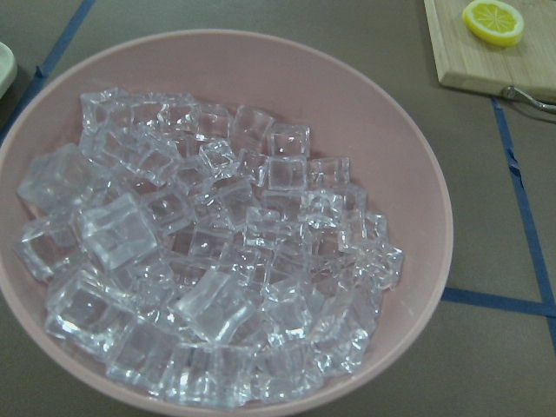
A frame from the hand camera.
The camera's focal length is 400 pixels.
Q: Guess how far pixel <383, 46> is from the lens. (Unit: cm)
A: 40.9 centimeters
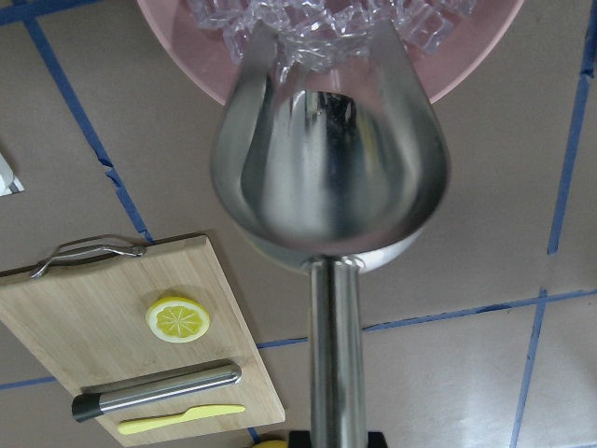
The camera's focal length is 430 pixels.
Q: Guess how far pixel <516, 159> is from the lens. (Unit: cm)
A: 38.0 centimeters
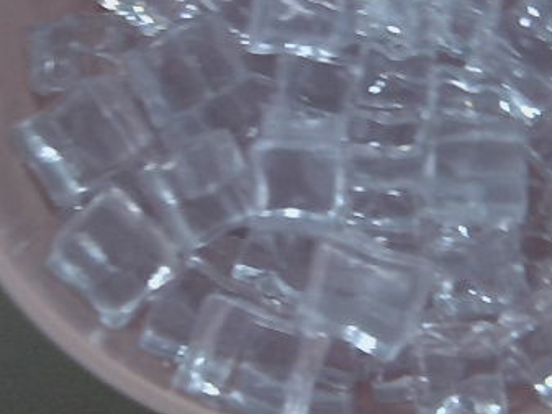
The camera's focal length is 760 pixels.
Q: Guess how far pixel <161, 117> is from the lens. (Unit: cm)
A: 18.9 centimeters
